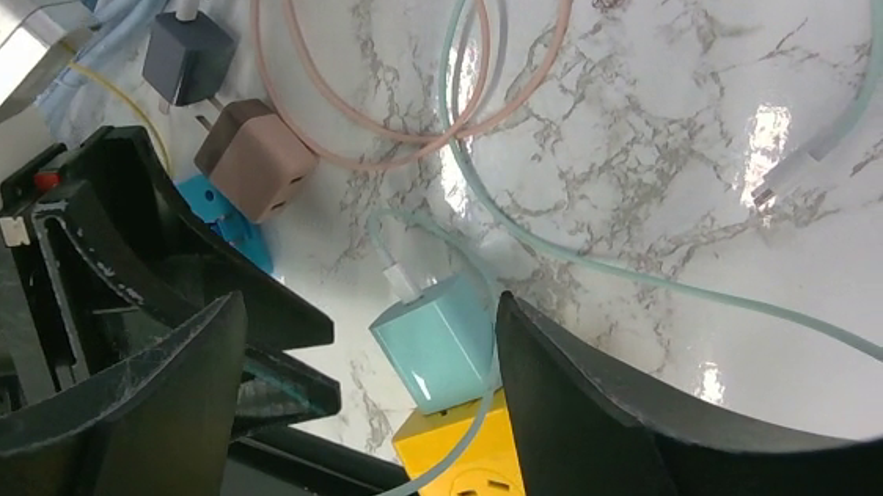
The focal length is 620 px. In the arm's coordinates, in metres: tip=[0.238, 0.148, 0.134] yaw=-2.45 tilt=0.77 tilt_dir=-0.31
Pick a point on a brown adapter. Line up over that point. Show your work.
Brown adapter: at (263, 160)
Spot straight below the gripper: (510, 211)
Error right in the image: about -0.105 m
Error up in the image: about 0.018 m
Image right, in the arm's axes = (cos(yaw), sin(yaw)) = (cos(-2.45), sin(-2.45)) = (-0.770, -0.638)
Image up, in the arm's axes = (-sin(yaw), cos(yaw)) = (0.638, -0.770)
Move = error right * image right + error up * image up = -0.105 * (-0.770, -0.638) + 0.018 * (0.638, -0.770) = (0.092, 0.053) m
New position = tip + move = (0.238, 0.148) + (0.092, 0.053) = (0.330, 0.201) m
Distance to move = sqrt(0.092^2 + 0.053^2) = 0.106 m
Lined up before the move (within 0.02 m)? 0.106 >= 0.02, so no
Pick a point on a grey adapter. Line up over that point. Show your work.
Grey adapter: at (187, 51)
Spot straight below the gripper: (510, 211)
Error right in the image: about -0.138 m
Error up in the image: about 0.067 m
Image right, in the arm's axes = (cos(yaw), sin(yaw)) = (cos(-2.45), sin(-2.45)) = (-0.770, -0.638)
Image up, in the arm's axes = (-sin(yaw), cos(yaw)) = (0.638, -0.770)
Move = error right * image right + error up * image up = -0.138 * (-0.770, -0.638) + 0.067 * (0.638, -0.770) = (0.149, 0.036) m
New position = tip + move = (0.238, 0.148) + (0.149, 0.036) = (0.387, 0.184) m
Distance to move = sqrt(0.149^2 + 0.036^2) = 0.153 m
Lined up before the move (within 0.02 m)? 0.153 >= 0.02, so no
